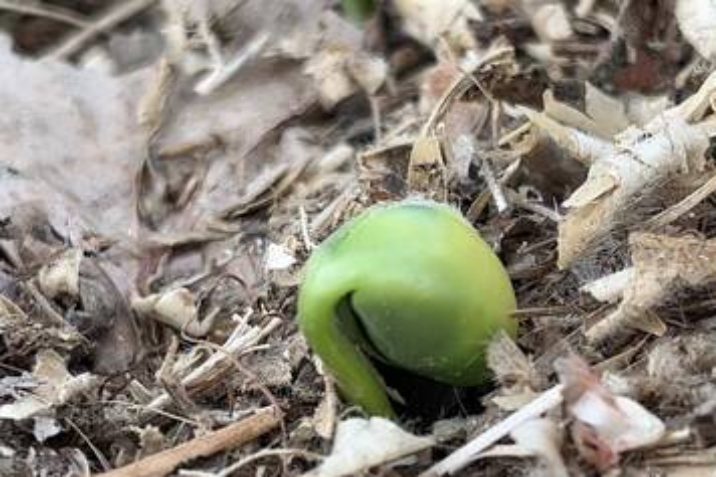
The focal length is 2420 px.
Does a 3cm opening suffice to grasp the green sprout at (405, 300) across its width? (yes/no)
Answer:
yes
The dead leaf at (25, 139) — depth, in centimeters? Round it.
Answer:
20cm
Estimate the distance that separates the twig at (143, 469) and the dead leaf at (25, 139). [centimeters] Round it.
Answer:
5cm
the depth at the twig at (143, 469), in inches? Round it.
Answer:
6in
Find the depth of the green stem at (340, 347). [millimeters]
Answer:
157mm
